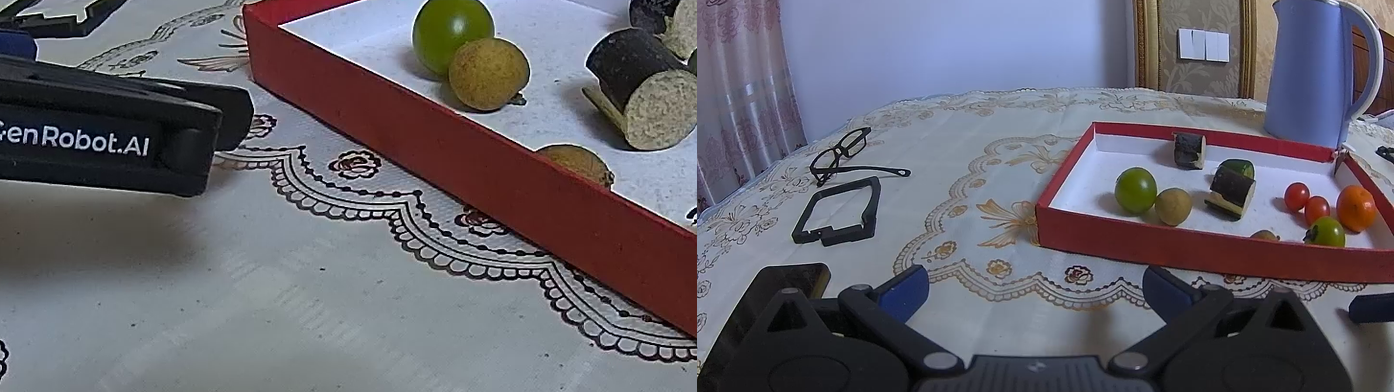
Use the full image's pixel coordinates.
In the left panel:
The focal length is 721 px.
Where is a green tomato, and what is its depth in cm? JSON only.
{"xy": [452, 32], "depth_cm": 27.7}
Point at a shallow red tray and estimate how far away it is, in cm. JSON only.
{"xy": [695, 274], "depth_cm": 16.5}
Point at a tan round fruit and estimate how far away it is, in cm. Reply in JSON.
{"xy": [488, 72], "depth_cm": 25.8}
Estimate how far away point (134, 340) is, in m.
0.180
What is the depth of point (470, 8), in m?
0.279
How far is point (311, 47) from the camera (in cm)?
24.8
